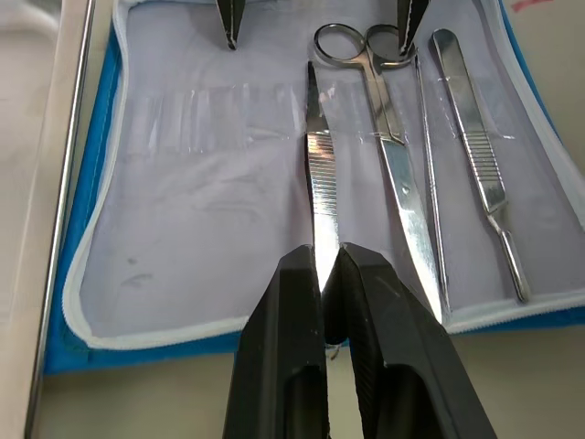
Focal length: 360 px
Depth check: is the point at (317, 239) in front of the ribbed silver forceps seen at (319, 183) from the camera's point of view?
Yes.

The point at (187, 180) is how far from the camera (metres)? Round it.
0.14

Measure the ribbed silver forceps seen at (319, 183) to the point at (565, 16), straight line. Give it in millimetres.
157

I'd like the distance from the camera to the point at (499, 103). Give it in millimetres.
152

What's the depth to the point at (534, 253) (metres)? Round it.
0.13

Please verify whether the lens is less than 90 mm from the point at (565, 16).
No.

